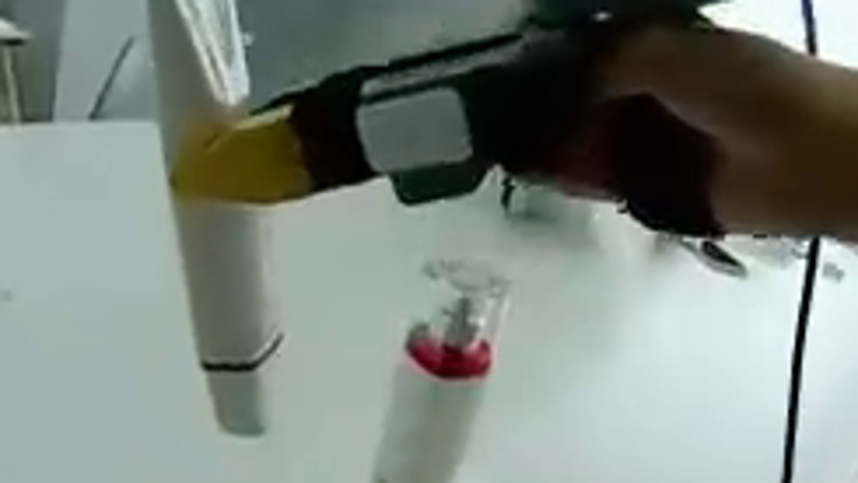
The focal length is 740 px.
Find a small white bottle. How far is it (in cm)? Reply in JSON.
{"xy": [446, 358], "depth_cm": 36.6}
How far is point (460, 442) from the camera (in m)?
0.389
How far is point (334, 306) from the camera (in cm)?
70.0
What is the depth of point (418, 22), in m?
3.067
